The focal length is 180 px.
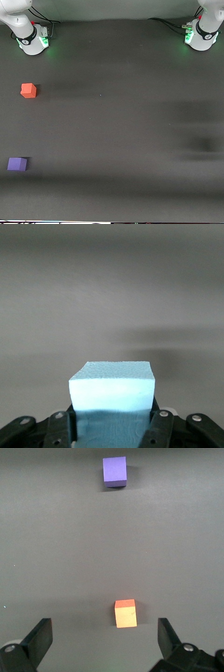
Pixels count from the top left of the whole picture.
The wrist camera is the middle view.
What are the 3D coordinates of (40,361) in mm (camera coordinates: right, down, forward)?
(-150, 54, 396)

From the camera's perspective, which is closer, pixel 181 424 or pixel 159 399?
pixel 181 424

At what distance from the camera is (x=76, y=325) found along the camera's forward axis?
37.6 cm

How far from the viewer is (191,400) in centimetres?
38.0

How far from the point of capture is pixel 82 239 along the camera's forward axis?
13.73 inches

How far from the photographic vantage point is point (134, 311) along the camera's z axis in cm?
36.1

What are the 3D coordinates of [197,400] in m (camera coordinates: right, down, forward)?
(0.189, 0.143, 0.379)

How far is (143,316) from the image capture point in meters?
0.361

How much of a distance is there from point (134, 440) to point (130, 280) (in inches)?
11.62

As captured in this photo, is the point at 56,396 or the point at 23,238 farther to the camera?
the point at 56,396

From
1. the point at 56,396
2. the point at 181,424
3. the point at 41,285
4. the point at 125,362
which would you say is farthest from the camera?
the point at 56,396

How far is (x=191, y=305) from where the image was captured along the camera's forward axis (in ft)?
1.144

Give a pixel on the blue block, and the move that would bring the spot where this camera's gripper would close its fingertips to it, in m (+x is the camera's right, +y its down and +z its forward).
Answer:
(112,385), offset (-0.004, -0.033, -0.049)

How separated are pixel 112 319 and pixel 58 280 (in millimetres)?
129

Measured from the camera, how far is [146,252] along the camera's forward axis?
341 mm

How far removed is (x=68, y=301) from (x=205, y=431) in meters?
0.331

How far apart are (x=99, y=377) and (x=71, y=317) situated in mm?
276

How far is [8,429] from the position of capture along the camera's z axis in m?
0.105

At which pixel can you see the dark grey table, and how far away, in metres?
[127,294], 0.357 metres
